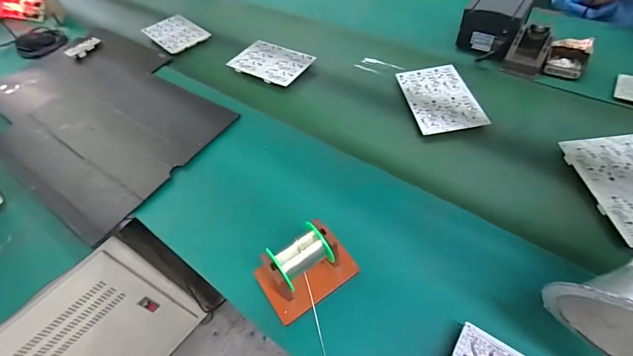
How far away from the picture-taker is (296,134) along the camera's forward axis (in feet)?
2.270

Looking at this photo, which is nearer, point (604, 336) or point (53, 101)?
point (604, 336)

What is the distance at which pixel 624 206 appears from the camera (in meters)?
0.499

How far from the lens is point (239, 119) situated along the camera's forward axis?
733mm

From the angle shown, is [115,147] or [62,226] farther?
[115,147]

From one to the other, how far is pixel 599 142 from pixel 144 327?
1.139 metres

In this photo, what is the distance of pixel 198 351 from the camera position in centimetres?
110.9

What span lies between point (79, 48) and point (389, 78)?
0.948m

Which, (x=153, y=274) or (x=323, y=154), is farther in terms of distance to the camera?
(x=153, y=274)

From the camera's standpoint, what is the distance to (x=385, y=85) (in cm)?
77.3

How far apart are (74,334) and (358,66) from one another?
0.926m

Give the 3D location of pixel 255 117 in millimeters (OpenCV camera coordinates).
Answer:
(-141, -140, 732)

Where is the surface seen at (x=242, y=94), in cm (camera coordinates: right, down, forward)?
(-18.3, -20.7, 78.0)

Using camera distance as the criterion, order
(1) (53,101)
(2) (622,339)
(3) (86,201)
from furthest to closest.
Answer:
(1) (53,101)
(3) (86,201)
(2) (622,339)

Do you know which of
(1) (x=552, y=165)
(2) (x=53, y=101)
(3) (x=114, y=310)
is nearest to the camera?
(1) (x=552, y=165)

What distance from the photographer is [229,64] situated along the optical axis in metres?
0.861

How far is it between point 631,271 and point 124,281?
904 millimetres

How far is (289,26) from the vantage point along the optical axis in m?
0.977

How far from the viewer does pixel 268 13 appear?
3.492ft

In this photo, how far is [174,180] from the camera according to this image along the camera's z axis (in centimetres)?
64.8

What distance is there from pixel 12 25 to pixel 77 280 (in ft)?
3.743

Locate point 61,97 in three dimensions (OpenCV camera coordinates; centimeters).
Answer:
(-70.8, -22.3, 87.7)

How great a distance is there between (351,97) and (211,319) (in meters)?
0.928
